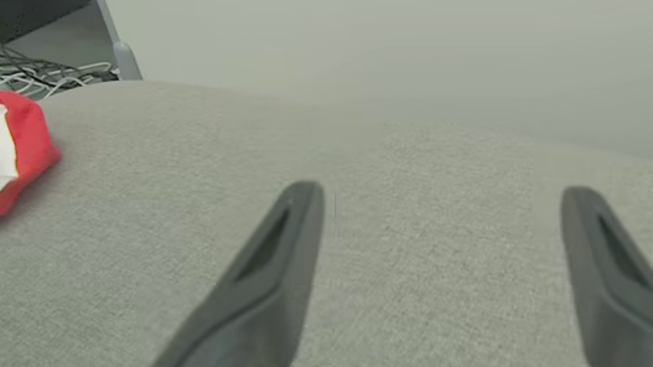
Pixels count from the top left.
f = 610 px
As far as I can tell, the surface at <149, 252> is 35 cm from the camera.
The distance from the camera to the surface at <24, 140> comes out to 46 cm.
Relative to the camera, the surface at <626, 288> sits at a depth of 8 cm.
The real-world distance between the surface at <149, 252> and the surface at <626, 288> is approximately 30 cm.
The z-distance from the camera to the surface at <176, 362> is 8 cm.
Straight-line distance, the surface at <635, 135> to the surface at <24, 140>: 56 cm.
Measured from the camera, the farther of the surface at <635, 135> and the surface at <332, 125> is the surface at <635, 135>.
